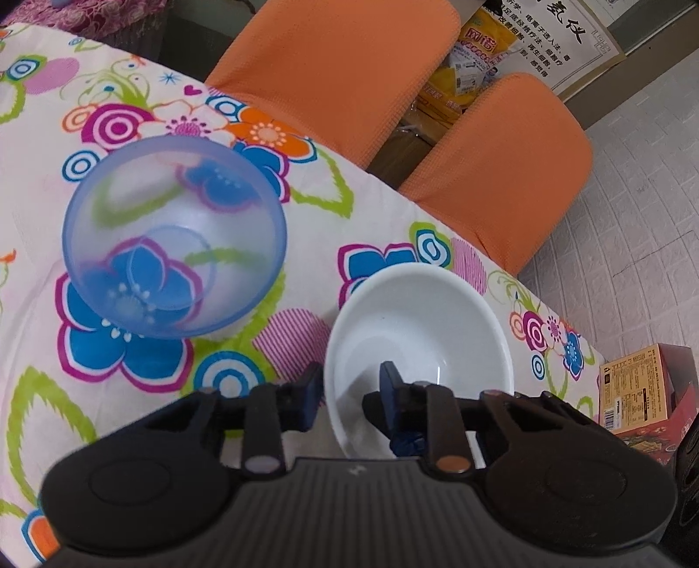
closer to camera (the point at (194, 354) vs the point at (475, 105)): the point at (194, 354)
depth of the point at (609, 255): 66.7 cm
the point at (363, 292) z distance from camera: 14.5 cm
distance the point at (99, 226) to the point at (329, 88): 54.5 cm
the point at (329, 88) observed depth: 53.9 cm
